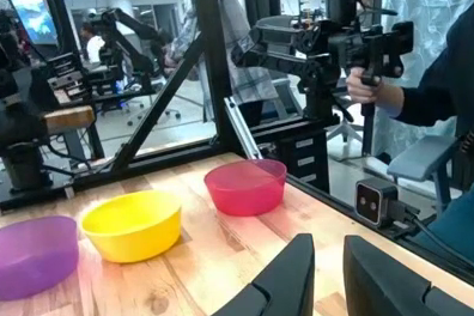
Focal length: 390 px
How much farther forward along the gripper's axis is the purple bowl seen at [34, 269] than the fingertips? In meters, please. 0.248 m.
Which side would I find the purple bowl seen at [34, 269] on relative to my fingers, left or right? Left.
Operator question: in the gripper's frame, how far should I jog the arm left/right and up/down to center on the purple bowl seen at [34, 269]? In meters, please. Left by 0.281 m, down by 0.154 m.
